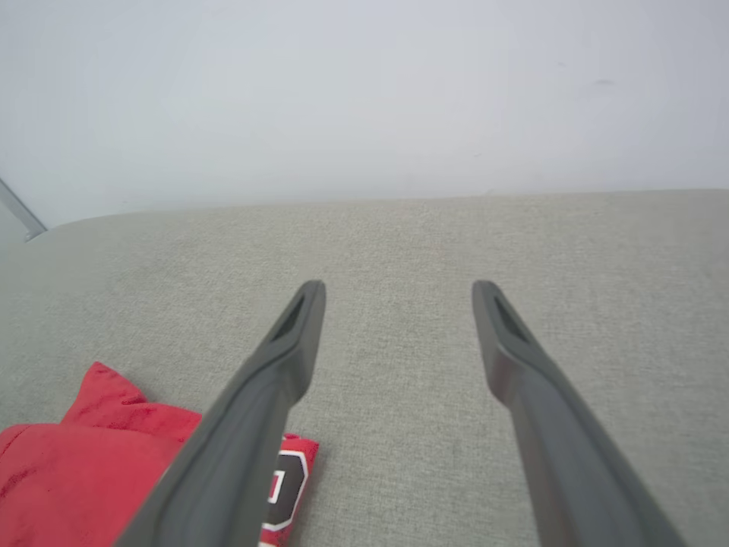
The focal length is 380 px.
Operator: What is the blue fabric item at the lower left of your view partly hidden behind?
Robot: The fabric item there is red, not blue, and it is partly hidden behind your left gripper finger.
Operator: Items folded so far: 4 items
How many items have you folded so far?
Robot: 4 items
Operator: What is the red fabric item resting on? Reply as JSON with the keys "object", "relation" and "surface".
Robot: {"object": "red fabric item", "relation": "on", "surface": "grey surface"}
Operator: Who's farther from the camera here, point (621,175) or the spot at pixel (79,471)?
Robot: Point (621,175)
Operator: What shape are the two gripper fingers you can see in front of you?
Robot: They are long and narrow, tapering to rounded tips.
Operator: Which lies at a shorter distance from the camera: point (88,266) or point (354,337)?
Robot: Point (354,337)
